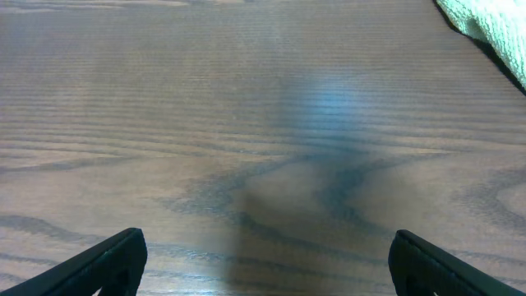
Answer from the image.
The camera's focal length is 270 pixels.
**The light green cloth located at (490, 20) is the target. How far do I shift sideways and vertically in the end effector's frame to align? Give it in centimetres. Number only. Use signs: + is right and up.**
(19.6, 7.1)

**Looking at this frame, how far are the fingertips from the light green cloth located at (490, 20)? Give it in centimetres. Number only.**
27.8

